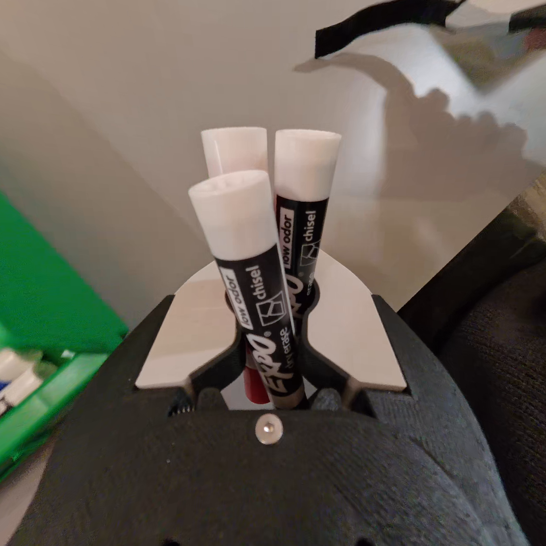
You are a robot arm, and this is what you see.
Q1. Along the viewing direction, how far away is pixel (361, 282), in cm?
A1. Approximately 10.2 centimeters

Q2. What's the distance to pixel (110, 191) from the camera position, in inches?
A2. Approximately 7.1 inches

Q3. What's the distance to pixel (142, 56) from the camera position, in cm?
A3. Approximately 19.9 centimeters

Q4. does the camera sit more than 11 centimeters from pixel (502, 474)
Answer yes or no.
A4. Yes

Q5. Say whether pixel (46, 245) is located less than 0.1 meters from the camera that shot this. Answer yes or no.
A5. No

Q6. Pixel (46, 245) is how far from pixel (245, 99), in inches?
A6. Approximately 7.8 inches

